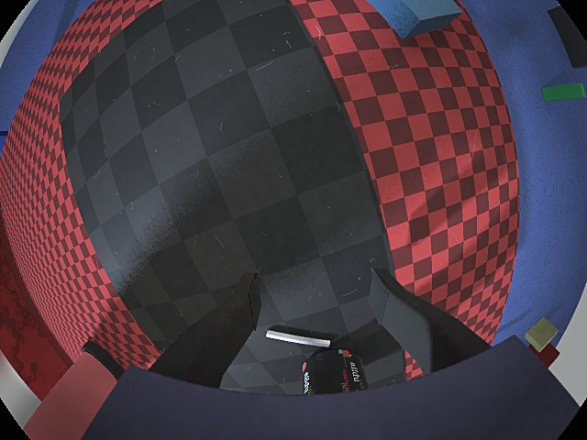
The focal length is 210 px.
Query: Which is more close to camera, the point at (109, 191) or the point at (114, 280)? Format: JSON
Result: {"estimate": "point at (109, 191)"}
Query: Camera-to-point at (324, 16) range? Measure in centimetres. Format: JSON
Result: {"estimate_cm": 9.2}
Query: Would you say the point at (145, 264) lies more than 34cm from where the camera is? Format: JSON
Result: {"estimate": false}
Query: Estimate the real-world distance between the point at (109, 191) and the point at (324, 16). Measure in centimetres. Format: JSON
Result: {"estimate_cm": 20.1}
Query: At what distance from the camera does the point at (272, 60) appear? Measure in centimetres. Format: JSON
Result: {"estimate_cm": 10.2}
